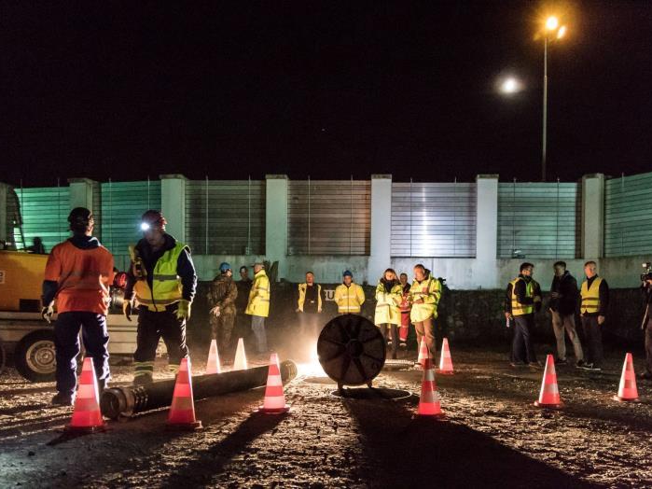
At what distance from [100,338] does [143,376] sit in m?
0.59

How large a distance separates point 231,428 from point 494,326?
541 inches

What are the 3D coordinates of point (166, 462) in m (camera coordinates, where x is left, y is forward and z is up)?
(1.12, 4.60, -1.54)

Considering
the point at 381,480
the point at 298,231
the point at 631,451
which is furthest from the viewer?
the point at 298,231

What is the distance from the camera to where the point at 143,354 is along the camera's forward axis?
681 cm

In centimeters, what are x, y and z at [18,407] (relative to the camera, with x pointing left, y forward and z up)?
(325, 687, -172)

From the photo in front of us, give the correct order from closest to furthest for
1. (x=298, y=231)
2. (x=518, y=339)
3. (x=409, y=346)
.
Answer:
(x=518, y=339) → (x=409, y=346) → (x=298, y=231)

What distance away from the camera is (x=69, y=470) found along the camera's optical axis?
14.2 ft

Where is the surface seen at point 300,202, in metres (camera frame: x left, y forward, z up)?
(0.81, 20.91, 1.35)

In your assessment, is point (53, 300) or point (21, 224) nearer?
point (53, 300)

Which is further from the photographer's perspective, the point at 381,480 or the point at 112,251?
the point at 112,251

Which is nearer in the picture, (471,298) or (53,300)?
(53,300)

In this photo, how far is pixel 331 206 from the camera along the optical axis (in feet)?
68.3

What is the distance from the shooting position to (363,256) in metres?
20.5

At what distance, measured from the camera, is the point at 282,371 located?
8882 millimetres

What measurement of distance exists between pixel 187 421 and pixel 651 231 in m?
17.3

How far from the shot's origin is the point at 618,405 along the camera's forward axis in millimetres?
7810

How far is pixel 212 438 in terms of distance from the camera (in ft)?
17.8

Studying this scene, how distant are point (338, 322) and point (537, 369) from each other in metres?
5.70

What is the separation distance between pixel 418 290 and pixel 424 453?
698 centimetres

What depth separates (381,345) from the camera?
25.2ft

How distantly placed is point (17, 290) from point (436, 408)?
6495mm

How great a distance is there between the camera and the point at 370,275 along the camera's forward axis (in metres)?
20.4
